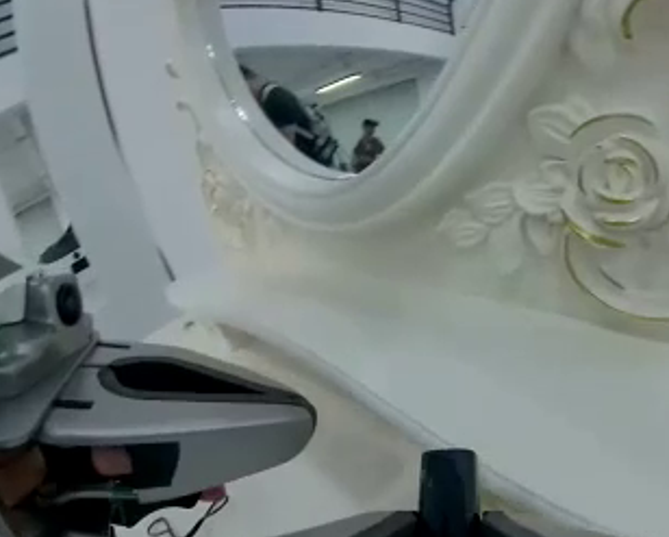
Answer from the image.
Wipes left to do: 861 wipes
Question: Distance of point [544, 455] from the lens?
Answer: Approximately 103 millimeters

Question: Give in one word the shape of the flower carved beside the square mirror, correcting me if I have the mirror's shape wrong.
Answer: Rose (the mirror is curved, not square).

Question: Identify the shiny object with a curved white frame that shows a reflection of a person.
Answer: It is a mirror.

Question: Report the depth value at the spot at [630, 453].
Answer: Approximately 84 millimeters

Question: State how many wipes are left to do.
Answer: There are 861 wipes left to do.

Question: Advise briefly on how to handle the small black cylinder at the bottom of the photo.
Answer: Grip its sides gently.

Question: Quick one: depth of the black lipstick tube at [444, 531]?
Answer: Approximately 82 millimeters

